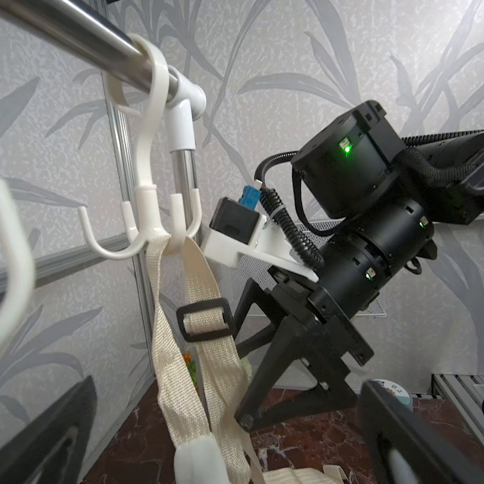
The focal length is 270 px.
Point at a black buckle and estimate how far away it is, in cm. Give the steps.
Pixel: (197, 306)
Endpoints: (178, 325), (231, 316)
Apparent size = sqrt((231 - 178)^2 + (325 - 316)^2) = 54 px
Real size: about 3.9 cm
Depth = focal length * real size / apparent size = 270 * 3.9 / 54 = 19.5 cm
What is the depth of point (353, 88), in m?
0.592
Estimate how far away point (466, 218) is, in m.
0.206
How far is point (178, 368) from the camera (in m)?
0.171
